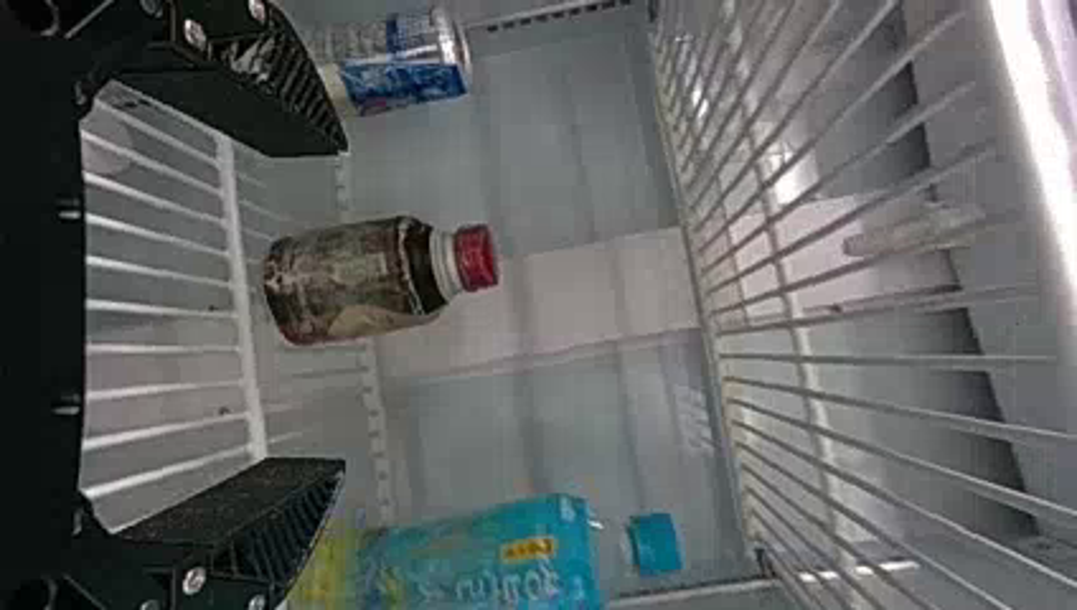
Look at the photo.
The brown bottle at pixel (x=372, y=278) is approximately 6cm in width.
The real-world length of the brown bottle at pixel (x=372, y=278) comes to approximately 13cm.
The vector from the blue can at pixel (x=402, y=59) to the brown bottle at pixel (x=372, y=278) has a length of 13cm.
